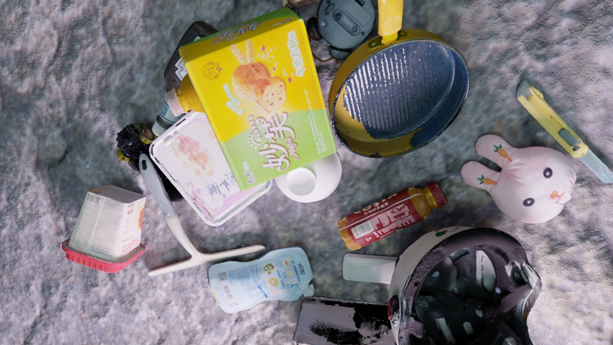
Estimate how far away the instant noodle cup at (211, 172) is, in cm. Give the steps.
Edges: (172, 125), (244, 208)
True span ≈ 18.1 cm
Apparent span = √((244 - 172)² + (208 - 125)²) = 110 px
Focal length ≈ 440 px
Distance from the camera = focal length · true span / apparent span = 440 · 18.1 / 110 = 72.4 cm
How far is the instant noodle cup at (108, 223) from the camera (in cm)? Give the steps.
Edges: (107, 185), (107, 272)
True span ≈ 15.5 cm
Apparent span = 272 - 185 = 87 px
Distance from the camera = focal length · true span / apparent span = 440 · 15.5 / 87 = 78.4 cm
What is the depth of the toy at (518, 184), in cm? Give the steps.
Edges: (462, 166), (572, 194)
True span ≈ 17.3 cm
Apparent span = √((572 - 462)² + (194 - 166)²) = 114 px
Distance from the camera = focal length · true span / apparent span = 440 · 17.3 / 114 = 66.8 cm
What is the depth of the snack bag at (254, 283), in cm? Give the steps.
Edges: (210, 289), (311, 269)
True span ≈ 18.9 cm
Apparent span = √((311 - 210)² + (289 - 269)²) = 103 px
Distance from the camera = focal length · true span / apparent span = 440 · 18.9 / 103 = 80.7 cm
